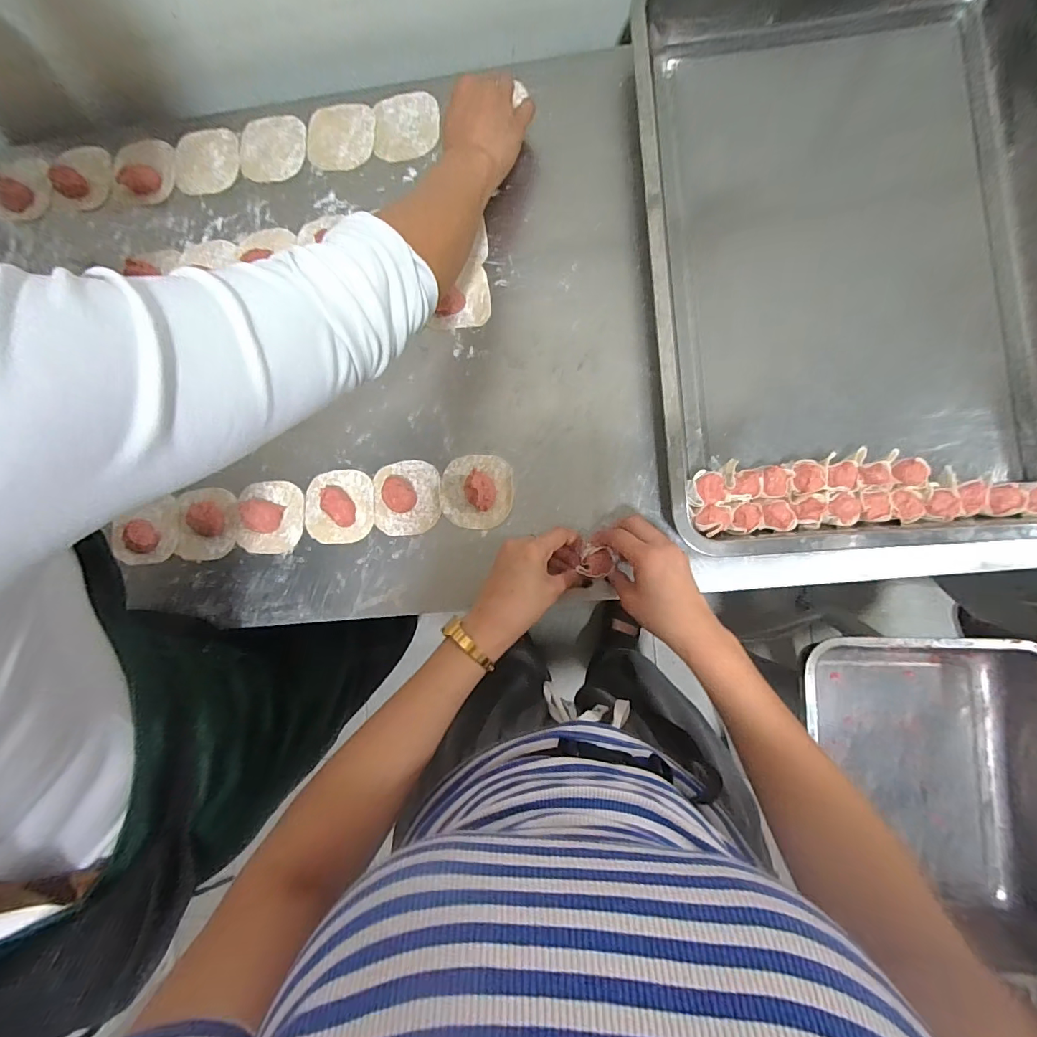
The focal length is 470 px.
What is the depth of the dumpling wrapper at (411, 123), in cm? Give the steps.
Edges: (407, 92), (407, 162)
Actual size ≈ 8.1 cm
Size in pixels = 162 − 92 = 70 px
Distance from the camera = focal length × actual size ÷ size in pixels = 470 × 8.1 ÷ 70 = 54.4 cm
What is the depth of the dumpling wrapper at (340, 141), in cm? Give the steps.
Edges: (306, 139), (374, 139)
Actual size ≈ 8.0 cm
Size in pixels = 374 − 306 = 68 px
Distance from the camera = focal length × actual size ÷ size in pixels = 470 × 8.0 ÷ 68 = 55.3 cm
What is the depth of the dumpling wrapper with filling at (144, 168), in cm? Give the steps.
Edges: (145, 139), (145, 205)
Actual size ≈ 7.7 cm
Size in pixels = 205 − 139 = 66 px
Distance from the camera = focal length × actual size ÷ size in pixels = 470 × 7.7 ÷ 66 = 54.8 cm
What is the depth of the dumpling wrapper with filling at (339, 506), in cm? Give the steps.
Edges: (339, 470), (339, 544)
Actual size ≈ 8.0 cm
Size in pixels = 544 − 470 = 74 px
Distance from the camera = focal length × actual size ÷ size in pixels = 470 × 8.0 ÷ 74 = 50.8 cm
